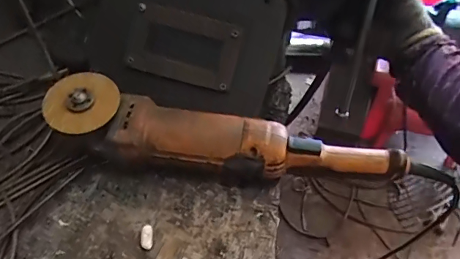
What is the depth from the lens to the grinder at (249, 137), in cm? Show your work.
Edges: (50, 89), (395, 176)
Actual size parallel to the image plane ≈ 38.6 cm
Size in the image = sqrt((395 - 50)^2 + (176 - 89)^2) = 356 px
Focal length ≈ 410 px
Distance = focal length * actual size / size in the image = 410 * 38.6 / 356 = 44.5 cm
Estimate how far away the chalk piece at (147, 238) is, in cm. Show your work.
Edges: (146, 224), (146, 250)
Actual size parallel to the image plane ≈ 2.7 cm
Size in the image = 250 - 224 = 26 px
Distance = focal length * actual size / size in the image = 410 * 2.7 / 26 = 42.6 cm
